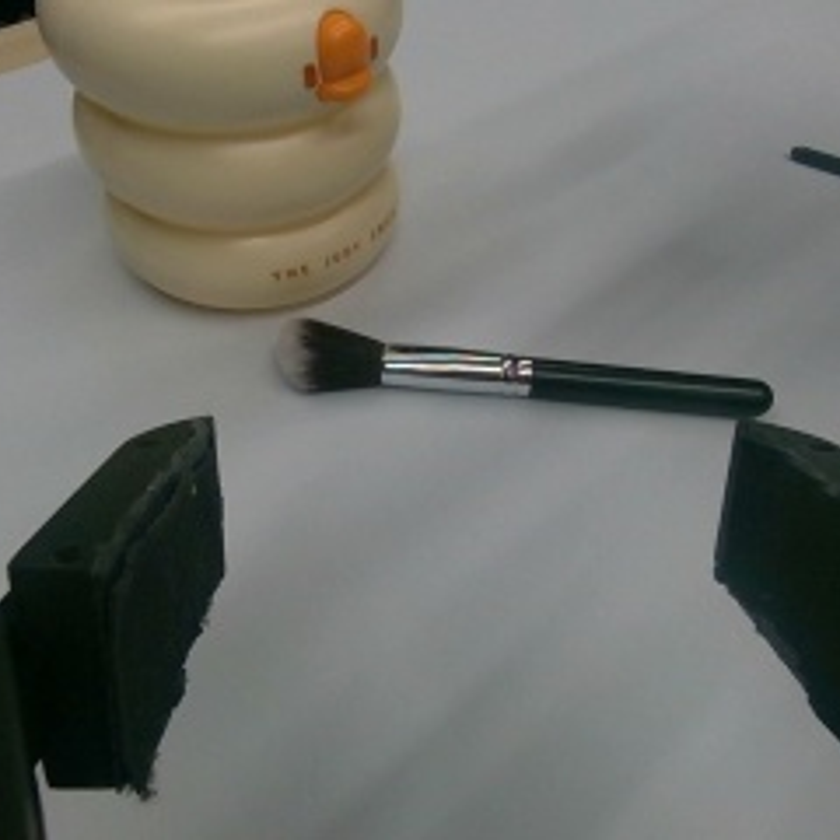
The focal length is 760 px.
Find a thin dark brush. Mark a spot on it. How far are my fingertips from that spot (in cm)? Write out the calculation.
Where the fingertips would meet: at (471, 471), depth ≈ 11.4 cm
Thin dark brush: at (330, 358), depth ≈ 23.1 cm
Forward = object depth − fingertip depth = 23.1 − 11.4 = 11.7 cm
Right of the fingertips ≈ -3.3 cm
Down from the fingertips ≈ -2.6 cm
Total distance = √(forward² + right² + down²) = √(11.7² + (-3.3)² + (-2.6)²) = 12.4 cm
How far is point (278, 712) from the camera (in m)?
0.177
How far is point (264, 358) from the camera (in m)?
0.246
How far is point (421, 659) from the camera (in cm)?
18.6
